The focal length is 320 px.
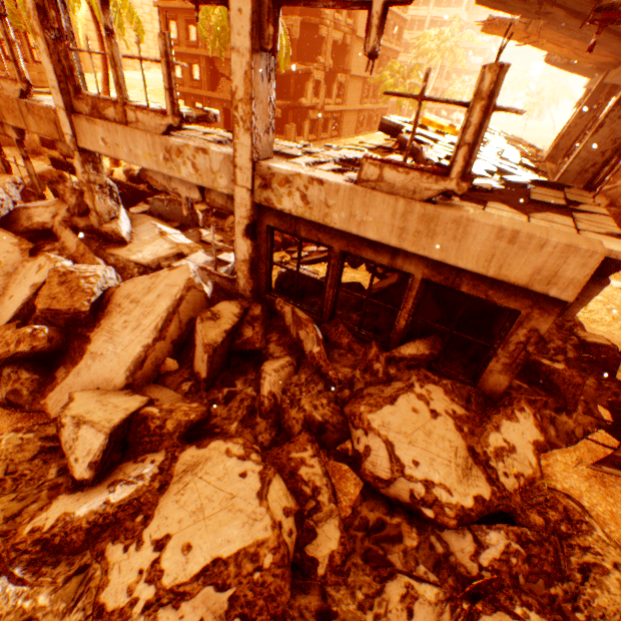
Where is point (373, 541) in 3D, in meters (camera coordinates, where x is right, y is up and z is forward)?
(0.74, -2.73, 3.82)

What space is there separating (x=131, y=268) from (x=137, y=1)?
8280 cm

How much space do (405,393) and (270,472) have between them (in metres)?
2.30

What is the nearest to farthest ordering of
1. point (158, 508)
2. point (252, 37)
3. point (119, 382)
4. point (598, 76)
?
point (158, 508)
point (252, 37)
point (119, 382)
point (598, 76)

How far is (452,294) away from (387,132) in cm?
545

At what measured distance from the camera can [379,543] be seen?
3.80 meters

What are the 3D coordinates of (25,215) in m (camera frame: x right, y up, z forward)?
(-7.92, 2.64, 8.81)

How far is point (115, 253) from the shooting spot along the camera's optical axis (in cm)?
824

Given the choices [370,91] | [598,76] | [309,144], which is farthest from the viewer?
[370,91]

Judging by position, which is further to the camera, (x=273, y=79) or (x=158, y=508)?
(x=273, y=79)

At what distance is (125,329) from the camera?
231 inches

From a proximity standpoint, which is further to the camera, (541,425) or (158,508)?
(541,425)

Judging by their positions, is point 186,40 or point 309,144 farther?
point 186,40

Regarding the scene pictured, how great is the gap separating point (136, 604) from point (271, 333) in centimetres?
427

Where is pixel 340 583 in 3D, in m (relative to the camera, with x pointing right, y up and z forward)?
(0.30, -2.76, 3.27)

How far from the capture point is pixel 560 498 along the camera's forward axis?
421cm

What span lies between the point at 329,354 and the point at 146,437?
301 cm

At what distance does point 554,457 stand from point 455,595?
2898 millimetres

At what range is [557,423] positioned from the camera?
208 inches

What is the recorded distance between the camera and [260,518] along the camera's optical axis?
2.94 metres

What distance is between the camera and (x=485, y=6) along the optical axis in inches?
262

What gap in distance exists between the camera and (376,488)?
409cm

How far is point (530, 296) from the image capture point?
4.23 meters
